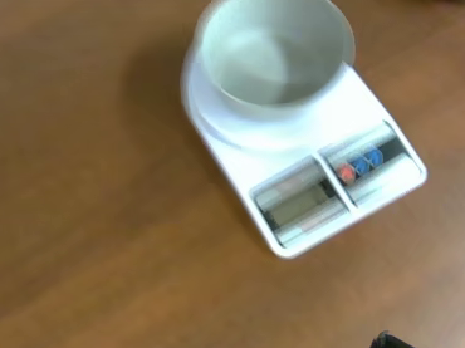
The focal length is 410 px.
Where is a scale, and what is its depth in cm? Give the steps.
Pixel: (322, 165)
Endpoints: (223, 170), (363, 82)
Span in pixels = √((363 - 223)² + (170 - 82)²) = 165 px
True span ≈ 15.5 cm
Distance from the camera = focal length · true span / span in pixels = 410 · 15.5 / 165 = 38.5 cm
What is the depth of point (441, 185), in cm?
36.5
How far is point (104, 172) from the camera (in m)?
0.401
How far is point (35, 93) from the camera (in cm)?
43.5
